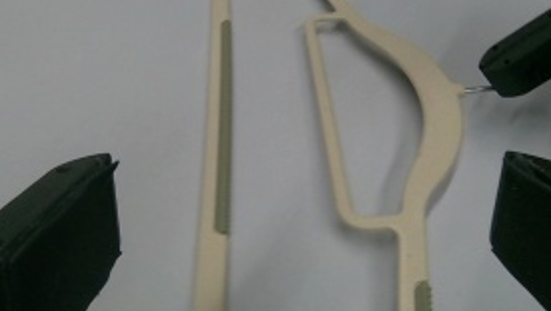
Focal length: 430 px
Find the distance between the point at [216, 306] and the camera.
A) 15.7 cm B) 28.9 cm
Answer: A)
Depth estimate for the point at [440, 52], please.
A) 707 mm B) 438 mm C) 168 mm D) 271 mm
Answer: D)
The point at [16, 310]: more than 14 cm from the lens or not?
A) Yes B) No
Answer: B)
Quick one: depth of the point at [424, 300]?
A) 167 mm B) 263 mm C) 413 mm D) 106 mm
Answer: A)
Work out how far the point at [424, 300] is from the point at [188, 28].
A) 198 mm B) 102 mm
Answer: A)
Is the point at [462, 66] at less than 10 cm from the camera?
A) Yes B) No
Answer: B)
